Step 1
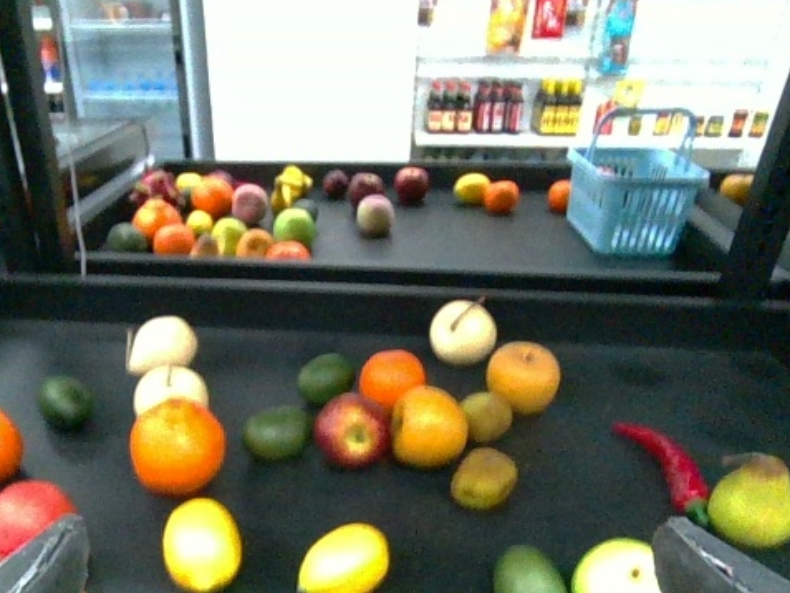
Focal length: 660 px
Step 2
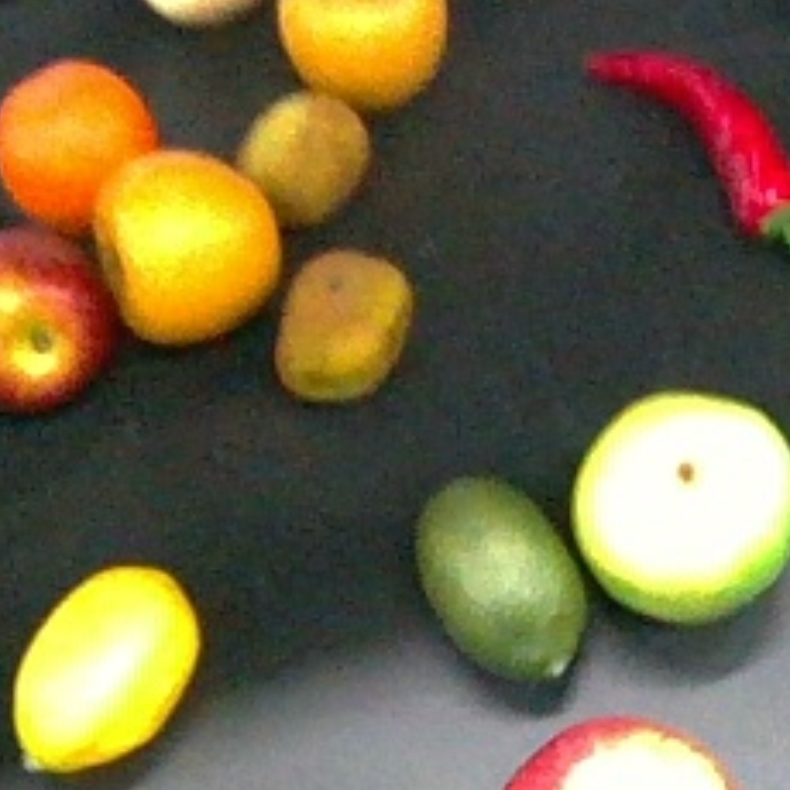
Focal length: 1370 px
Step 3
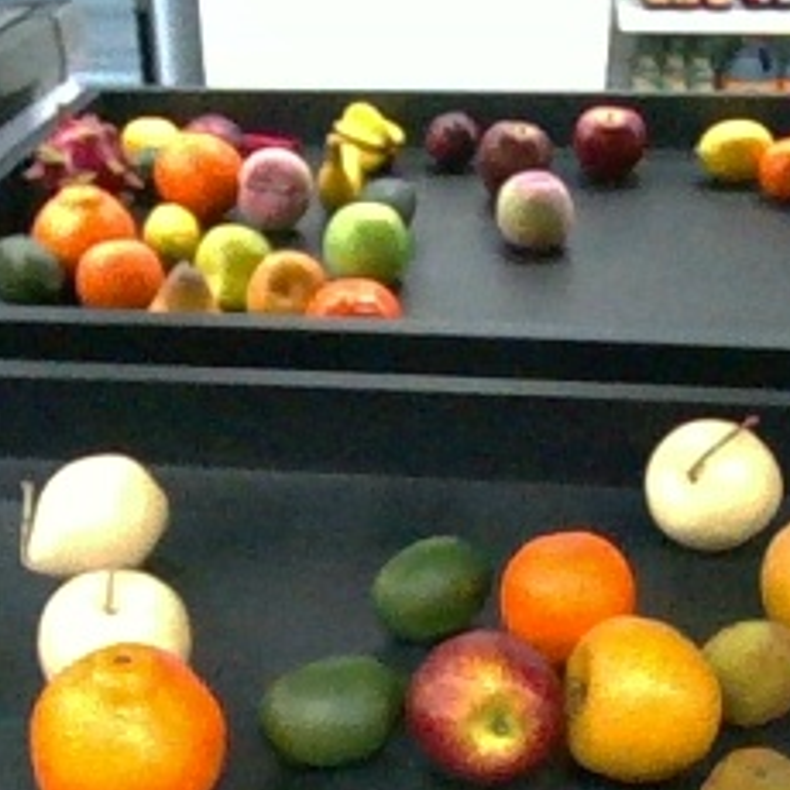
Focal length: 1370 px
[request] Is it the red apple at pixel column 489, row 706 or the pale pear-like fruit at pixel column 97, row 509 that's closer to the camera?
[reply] The red apple.
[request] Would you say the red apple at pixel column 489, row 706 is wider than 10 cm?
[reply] No.
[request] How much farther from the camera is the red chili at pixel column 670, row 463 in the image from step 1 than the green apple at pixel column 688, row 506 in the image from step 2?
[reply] 21.3 cm.
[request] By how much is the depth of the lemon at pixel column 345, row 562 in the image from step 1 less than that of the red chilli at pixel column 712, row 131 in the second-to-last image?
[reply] 8.8 cm.
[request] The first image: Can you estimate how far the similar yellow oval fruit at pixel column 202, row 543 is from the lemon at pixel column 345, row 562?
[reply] 12.5 cm.
